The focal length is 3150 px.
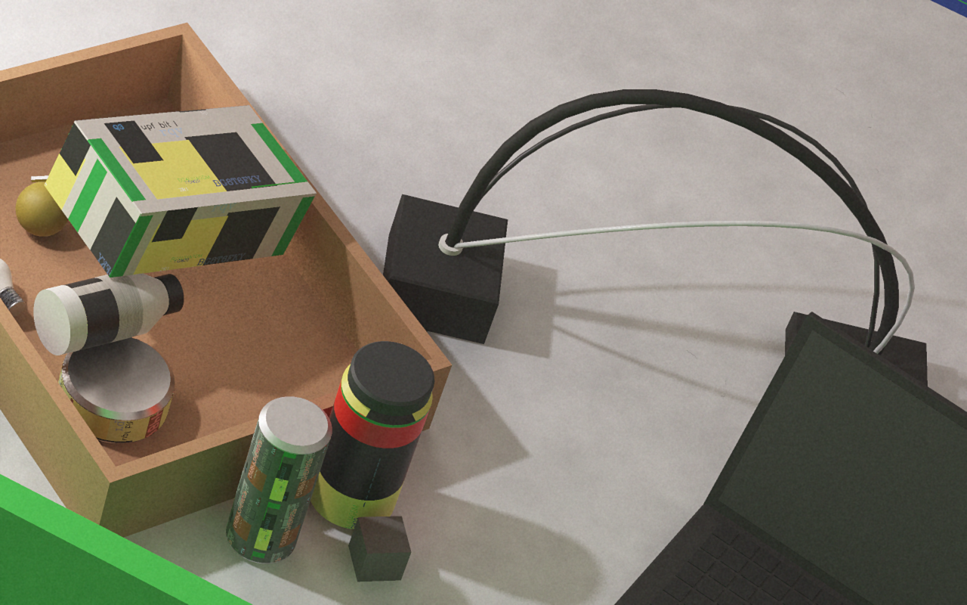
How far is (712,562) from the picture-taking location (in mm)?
2402

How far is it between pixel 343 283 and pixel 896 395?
1.452ft

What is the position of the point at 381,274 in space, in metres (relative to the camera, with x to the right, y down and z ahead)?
(-0.079, -0.022, 2.436)

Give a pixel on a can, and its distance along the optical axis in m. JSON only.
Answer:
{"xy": [278, 479], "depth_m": 2.237}

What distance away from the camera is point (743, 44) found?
2.86m

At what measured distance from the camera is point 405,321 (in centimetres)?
240.7

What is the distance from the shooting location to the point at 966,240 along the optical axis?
9.015 ft

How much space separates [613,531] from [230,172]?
40.1 cm

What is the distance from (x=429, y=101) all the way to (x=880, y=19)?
1.591 ft

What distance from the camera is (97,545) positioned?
1.70m

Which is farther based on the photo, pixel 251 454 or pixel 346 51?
pixel 346 51

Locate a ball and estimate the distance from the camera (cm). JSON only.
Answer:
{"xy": [39, 211], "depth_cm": 244.3}

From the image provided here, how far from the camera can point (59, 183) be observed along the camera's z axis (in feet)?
7.78

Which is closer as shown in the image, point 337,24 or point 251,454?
point 251,454

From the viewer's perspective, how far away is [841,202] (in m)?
2.74

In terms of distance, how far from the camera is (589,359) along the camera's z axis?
2.54m

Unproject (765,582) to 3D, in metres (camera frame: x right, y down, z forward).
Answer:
(0.215, 0.213, 2.402)

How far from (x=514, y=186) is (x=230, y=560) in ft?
1.63

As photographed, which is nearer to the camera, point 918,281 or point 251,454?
point 251,454
